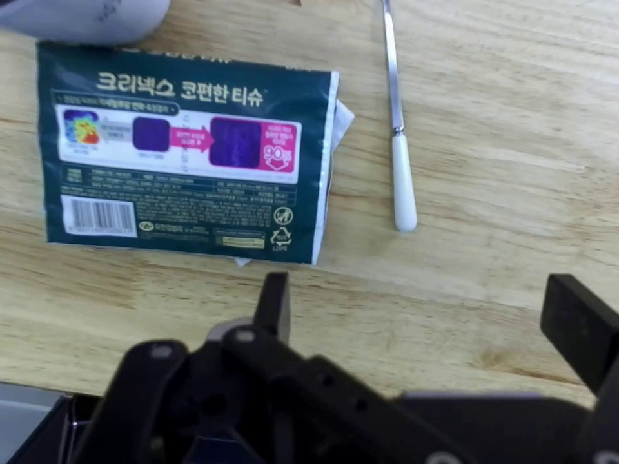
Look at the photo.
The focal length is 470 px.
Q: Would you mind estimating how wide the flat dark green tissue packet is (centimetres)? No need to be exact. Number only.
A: 11
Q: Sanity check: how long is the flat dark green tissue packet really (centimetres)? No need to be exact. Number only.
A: 16
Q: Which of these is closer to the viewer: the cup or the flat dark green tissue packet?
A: cup
